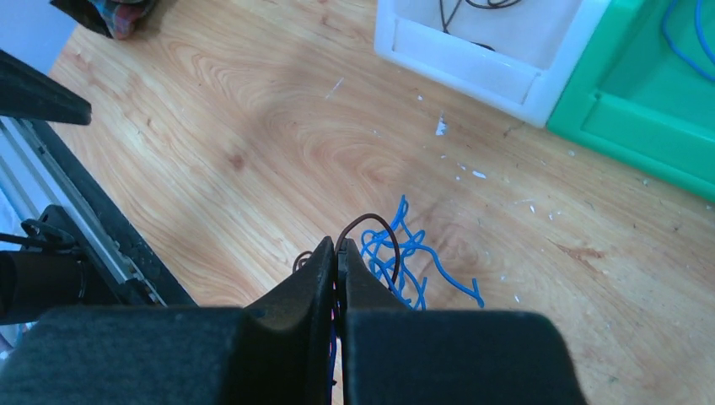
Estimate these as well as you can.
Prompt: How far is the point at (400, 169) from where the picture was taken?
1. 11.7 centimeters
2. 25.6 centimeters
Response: 2

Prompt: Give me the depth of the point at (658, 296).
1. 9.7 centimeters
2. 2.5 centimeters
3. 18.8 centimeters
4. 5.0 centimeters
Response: 3

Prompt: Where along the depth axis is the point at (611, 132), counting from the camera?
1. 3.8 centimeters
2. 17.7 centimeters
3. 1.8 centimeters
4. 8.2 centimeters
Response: 2

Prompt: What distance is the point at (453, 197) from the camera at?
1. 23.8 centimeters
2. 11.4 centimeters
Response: 1

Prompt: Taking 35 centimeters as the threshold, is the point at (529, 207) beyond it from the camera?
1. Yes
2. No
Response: 2

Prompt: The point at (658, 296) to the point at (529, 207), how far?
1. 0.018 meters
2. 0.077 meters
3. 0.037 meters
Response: 2

